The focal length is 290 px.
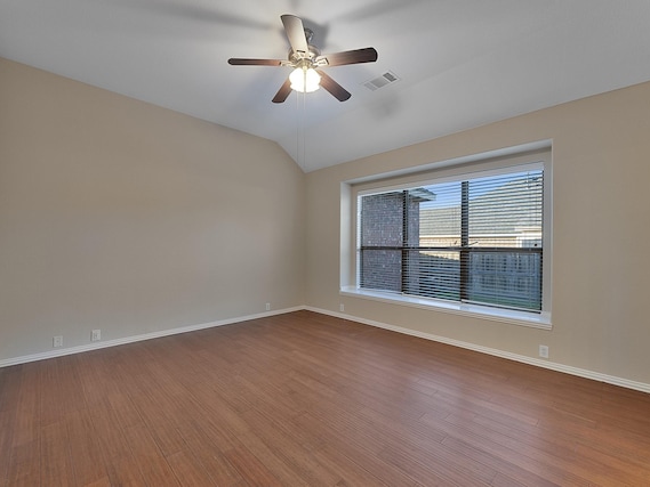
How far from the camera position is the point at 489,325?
11.4ft

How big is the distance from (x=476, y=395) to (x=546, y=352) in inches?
45.9

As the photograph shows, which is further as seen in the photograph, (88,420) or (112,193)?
(112,193)

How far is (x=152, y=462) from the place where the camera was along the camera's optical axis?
69.7 inches

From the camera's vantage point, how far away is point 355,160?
5.05 metres

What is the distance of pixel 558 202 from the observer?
304cm

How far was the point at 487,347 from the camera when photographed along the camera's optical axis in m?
3.51

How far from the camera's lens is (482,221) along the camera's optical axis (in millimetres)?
3904

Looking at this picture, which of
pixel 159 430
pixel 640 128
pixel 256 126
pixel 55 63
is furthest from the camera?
pixel 256 126

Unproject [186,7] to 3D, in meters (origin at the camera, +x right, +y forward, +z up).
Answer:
(-1.11, 2.37, 1.90)

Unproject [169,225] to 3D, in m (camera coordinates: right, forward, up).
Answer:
(-2.20, 4.20, 0.26)

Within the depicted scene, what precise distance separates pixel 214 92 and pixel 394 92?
223cm

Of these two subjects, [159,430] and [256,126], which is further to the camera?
[256,126]

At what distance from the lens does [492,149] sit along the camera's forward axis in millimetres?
3477

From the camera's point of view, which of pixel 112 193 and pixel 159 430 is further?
pixel 112 193

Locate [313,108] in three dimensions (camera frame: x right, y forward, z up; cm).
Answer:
(-15, 406, 186)

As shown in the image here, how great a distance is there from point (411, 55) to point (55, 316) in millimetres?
4727

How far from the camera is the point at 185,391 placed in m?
2.61

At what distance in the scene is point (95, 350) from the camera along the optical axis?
355 centimetres

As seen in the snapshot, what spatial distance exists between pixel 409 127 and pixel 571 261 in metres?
2.43

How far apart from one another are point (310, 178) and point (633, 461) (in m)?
5.36

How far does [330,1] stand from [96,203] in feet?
11.3

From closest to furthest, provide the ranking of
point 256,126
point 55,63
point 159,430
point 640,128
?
point 159,430 → point 640,128 → point 55,63 → point 256,126
